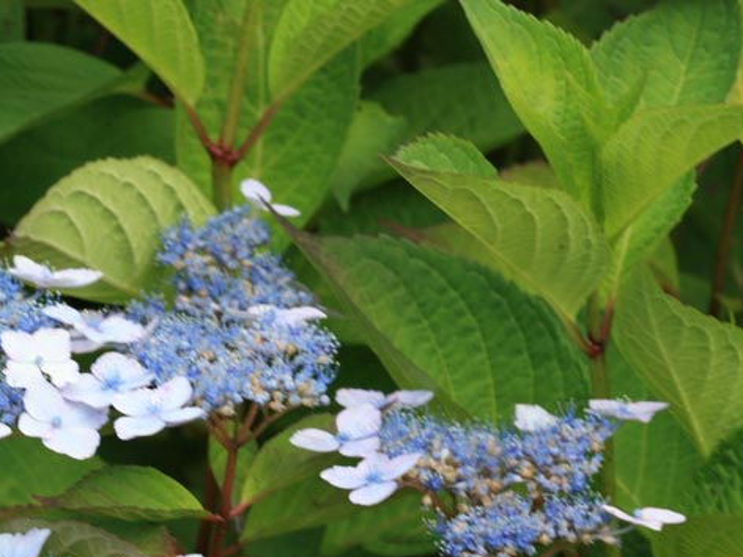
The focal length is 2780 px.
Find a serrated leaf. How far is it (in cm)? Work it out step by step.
Location: (454, 324)
Endpoints: (303, 239), (586, 397)
Span in the image = √((586 − 303)² + (397 − 239)²) = 324 px
Actual span ≈ 8.7 cm
Distance from the camera = focal length × actual span / span in the image = 2780 × 8.7 / 324 = 74.6 cm
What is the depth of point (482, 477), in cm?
66.8
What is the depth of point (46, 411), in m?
0.664
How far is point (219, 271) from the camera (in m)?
0.740
